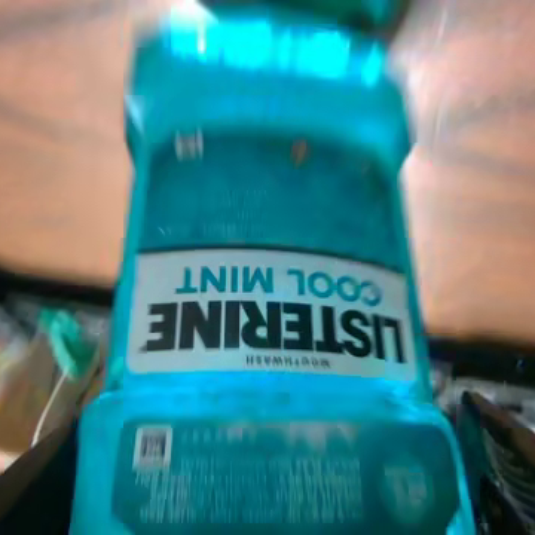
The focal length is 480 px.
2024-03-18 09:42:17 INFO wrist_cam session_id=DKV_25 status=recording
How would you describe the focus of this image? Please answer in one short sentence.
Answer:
The image is rather blurry, and the fine print is not legible.
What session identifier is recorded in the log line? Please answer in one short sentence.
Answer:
The session identifier recorded in the log line is DKV_25.
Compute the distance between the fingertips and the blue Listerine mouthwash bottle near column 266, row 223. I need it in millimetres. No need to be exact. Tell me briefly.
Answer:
About 46 mm.
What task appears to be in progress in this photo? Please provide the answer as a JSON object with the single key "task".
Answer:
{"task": "approaching or handling a bottle of mouthwash"}
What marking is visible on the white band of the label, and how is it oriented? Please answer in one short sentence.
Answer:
The white band bears printed lettering that appears upside down.
